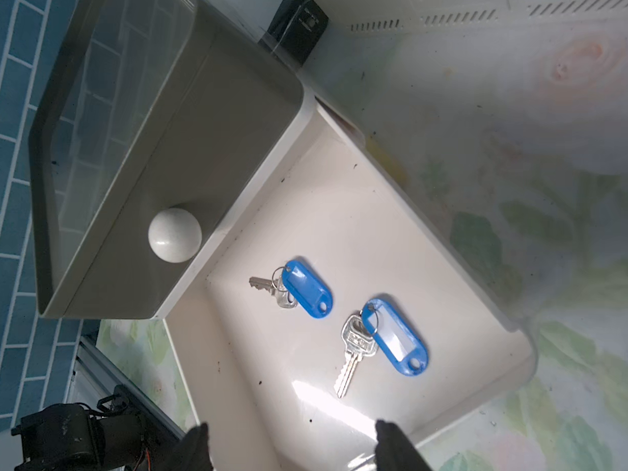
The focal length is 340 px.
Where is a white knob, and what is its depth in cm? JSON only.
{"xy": [174, 228], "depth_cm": 18.9}
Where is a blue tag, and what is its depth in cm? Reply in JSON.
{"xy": [300, 281], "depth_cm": 25.4}
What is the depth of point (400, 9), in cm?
29.5
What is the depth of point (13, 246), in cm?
61.7
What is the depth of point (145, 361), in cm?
53.8
